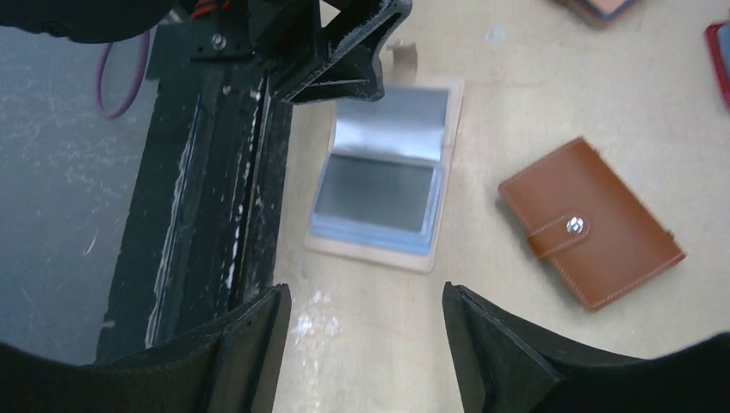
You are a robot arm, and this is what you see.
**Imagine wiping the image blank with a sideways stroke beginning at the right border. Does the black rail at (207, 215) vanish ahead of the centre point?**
no

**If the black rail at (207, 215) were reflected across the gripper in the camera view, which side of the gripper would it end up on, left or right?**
right

